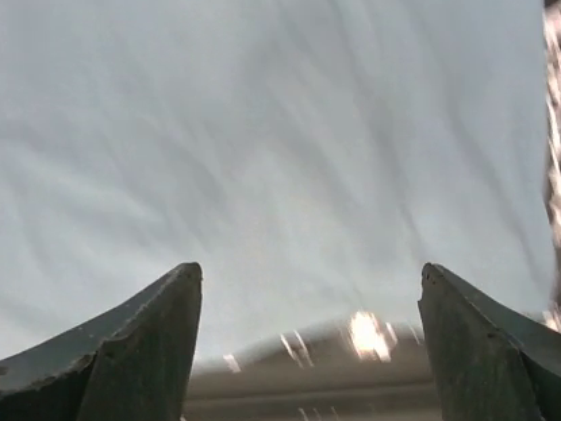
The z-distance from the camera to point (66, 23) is 33.3 centimeters.
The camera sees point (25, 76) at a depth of 34.1 centimeters.
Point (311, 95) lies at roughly 33.0 centimeters from the camera.
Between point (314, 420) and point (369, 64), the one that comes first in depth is point (369, 64).
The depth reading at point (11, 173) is 35.5 centimeters.
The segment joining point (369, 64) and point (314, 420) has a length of 24.9 centimeters.
